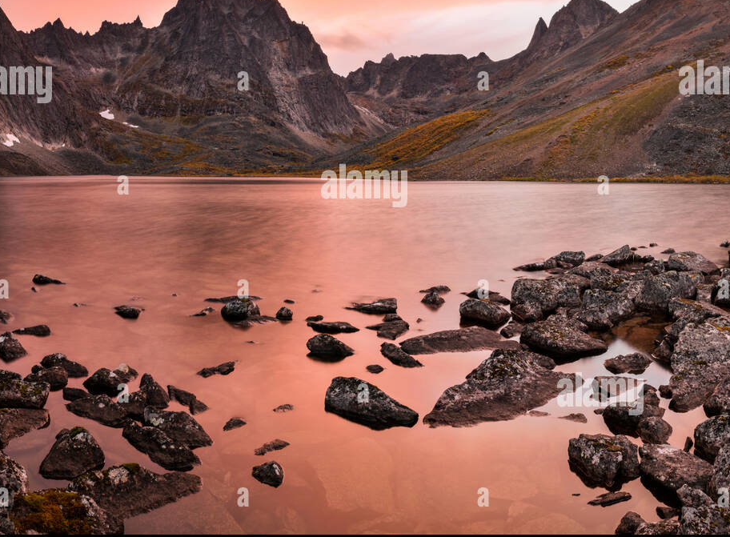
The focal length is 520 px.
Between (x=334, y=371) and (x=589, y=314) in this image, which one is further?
(x=589, y=314)

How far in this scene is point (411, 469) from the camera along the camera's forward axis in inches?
416

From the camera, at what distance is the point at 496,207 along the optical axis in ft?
257

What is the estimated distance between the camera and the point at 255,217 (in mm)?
70572

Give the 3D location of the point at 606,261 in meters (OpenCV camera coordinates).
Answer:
(15.28, -0.50, 33.01)

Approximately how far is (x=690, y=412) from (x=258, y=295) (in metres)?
18.6

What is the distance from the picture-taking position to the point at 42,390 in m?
13.1

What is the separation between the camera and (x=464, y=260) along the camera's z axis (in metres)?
35.6

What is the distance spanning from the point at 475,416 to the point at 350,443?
3149 mm

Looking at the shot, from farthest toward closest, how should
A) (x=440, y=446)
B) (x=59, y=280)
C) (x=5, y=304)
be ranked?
(x=59, y=280) → (x=5, y=304) → (x=440, y=446)

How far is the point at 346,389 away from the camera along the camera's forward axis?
42.4 feet

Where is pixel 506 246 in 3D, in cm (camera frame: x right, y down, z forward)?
(1133, -179, 4167)

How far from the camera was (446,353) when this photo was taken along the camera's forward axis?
17232 mm

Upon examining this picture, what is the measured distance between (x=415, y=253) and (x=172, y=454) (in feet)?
97.6

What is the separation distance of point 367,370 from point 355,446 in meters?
4.45

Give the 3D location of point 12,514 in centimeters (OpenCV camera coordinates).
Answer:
(-549, 382, 847)

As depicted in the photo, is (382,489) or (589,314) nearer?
(382,489)

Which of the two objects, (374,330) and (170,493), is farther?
(374,330)

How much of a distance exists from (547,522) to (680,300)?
14.6 m

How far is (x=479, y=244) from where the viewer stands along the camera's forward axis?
43.0m

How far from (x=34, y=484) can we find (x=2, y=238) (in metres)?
47.0

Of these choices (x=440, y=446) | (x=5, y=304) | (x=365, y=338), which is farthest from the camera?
(x=5, y=304)
